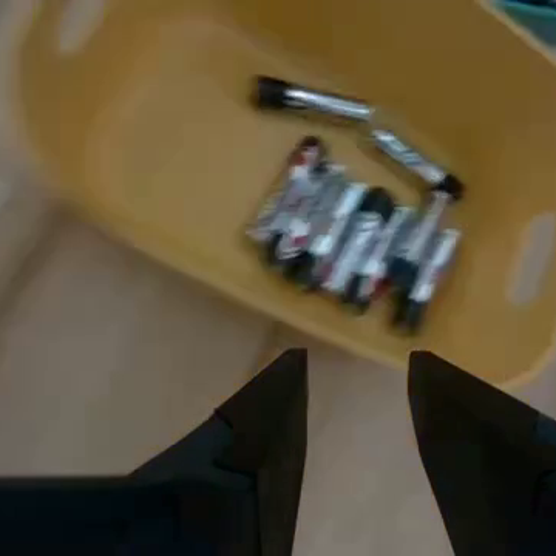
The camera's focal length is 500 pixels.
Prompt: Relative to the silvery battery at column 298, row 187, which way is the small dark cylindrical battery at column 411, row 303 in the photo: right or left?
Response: right

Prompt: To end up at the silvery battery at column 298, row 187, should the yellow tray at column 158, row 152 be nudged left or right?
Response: right

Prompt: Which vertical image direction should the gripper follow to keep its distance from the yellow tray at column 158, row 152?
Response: down

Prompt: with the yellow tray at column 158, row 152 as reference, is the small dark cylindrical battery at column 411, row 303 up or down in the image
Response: down

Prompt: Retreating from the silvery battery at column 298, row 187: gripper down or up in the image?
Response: down

